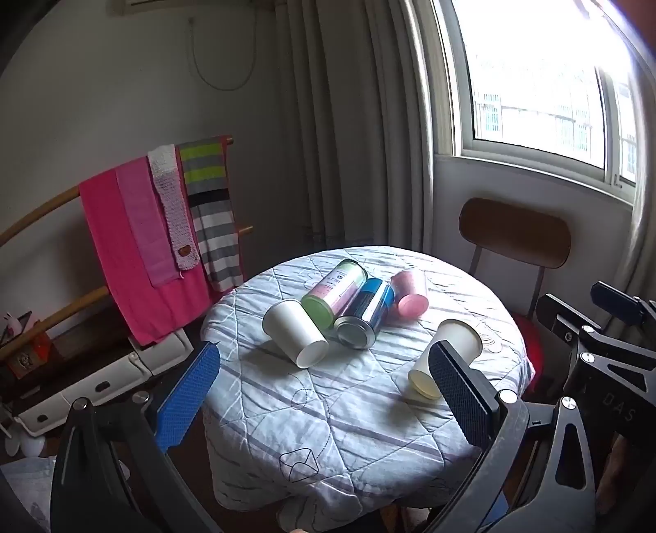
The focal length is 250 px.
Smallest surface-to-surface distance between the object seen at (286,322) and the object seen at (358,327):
25 mm
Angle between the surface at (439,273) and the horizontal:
0°
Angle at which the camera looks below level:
28°
